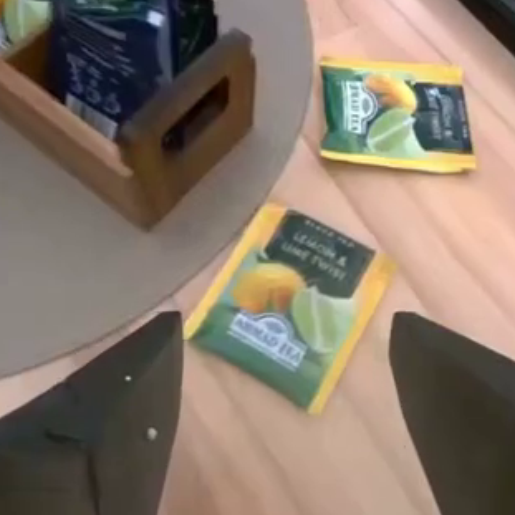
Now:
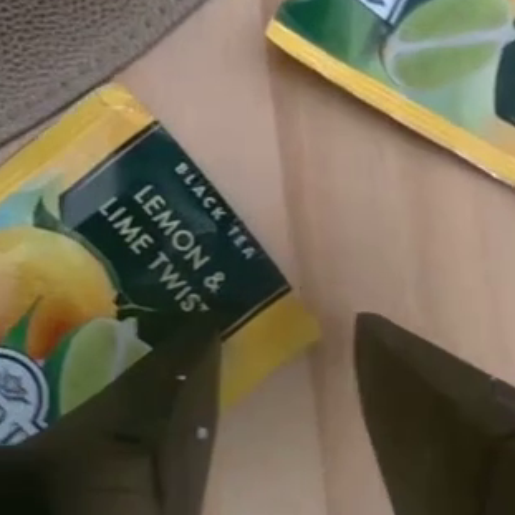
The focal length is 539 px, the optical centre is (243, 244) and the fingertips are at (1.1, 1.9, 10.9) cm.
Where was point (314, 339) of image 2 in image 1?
[398, 264]
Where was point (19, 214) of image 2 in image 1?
[251, 260]
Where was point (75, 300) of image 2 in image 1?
[287, 285]
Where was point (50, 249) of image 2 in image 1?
[269, 269]
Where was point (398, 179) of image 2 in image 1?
[399, 190]
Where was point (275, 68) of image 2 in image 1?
[328, 168]
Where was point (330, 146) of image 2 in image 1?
[365, 189]
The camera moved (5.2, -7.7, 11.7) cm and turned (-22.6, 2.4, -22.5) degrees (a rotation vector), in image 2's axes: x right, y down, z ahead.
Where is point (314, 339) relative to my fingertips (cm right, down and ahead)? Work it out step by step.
Match in image 1: (398, 264)
Lens distortion: small
With the camera's turn undone = (398, 264) rotated by (22.6, -2.4, 22.5) degrees = (403, 107)
Disparity in y = 107 - 339 = -232 px
Pixels from centre = 107 - 244 = -137 px
Depth = (focal length * move down - pixels from centre * move ahead) / disparity = (539 * (-7.7) - (-137) * 11.7) / (-232) = (-4150.3 - (-1602.9)) / (-232) = -2547.4 / (-232) = 11.0 cm
Right of the camera = (x - centre x) * depth / focal length = (314 - 243) * 11.0 / 539 = 1.4 cm
Down from the camera = (y - centre y) * depth / focal length = (339 - 244) * 11.0 / 539 = 1.9 cm
Offset = (right, down, depth) - fingertips = (1.4, 1.9, 11.0) - (1.1, 1.9, 10.9) = (0.3, 0.0, 0.1) cm
Between the fingers? yes
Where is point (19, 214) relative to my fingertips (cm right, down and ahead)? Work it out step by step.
Match in image 1: (251, 260)
Lens distortion: small
With the camera's turn undone = (251, 260) rotated by (22.6, -2.4, 22.5) degrees = (265, 41)
Disparity in x = 265 - 19 = 246 px
Pixels from centre = 265 - 243 = 22 px
Depth = (focal length * move right - pixels from centre * move ahead) / disparity = (539 * 5.2 - 22 * 11.7) / 246 = (2802.8 - 257.4) / 246 = 2545.4 / 246 = 10.3 cm
Right of the camera = (x - centre x) * depth / focal length = (19 - 243) * 10.3 / 539 = -4.3 cm
Down from the camera = (y - centre y) * depth / focal length = (214 - 244) * 10.3 / 539 = -0.6 cm
Offset = (right, down, depth) - fingertips = (-4.3, -0.6, 10.3) - (1.1, 1.9, 10.9) = (-5.4, -2.5, -0.6) cm
Between the fingers? no
